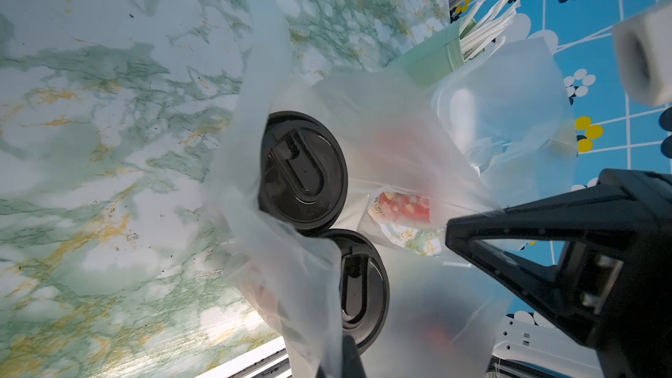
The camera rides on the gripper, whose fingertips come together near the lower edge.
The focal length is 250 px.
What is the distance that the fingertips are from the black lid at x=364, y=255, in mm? About 83 mm.
